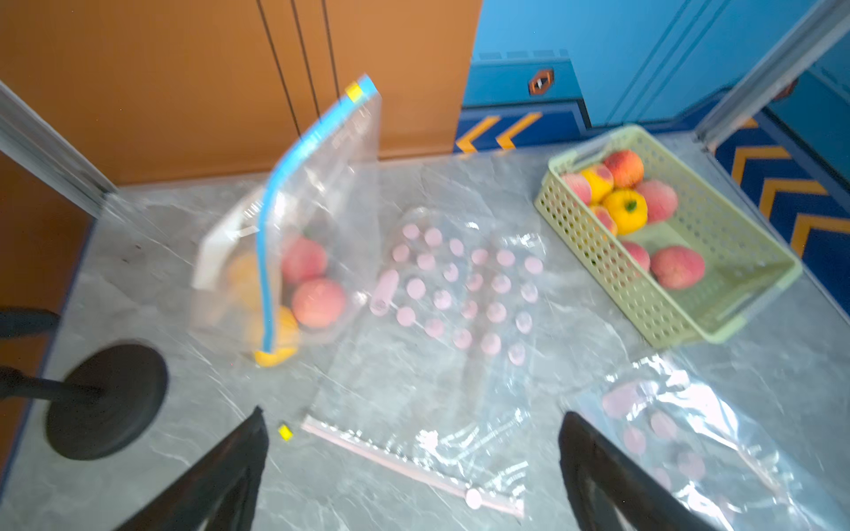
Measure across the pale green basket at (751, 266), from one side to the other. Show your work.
Actual size ≈ 22.5 cm
Edges: (600, 284), (710, 185)
Size in the image = √((710 - 600)² + (284 - 185)²) = 148 px
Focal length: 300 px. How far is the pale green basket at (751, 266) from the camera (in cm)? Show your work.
Distance = focal length × actual size / size in the image = 300 × 22.5 / 148 = 45.6 cm
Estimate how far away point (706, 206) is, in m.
0.462
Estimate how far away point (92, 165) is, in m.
0.466
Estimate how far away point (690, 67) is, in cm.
54.0
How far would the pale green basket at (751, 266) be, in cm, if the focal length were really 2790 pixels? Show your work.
Distance = focal length × actual size / size in the image = 2790 × 22.5 / 148 = 424.2 cm
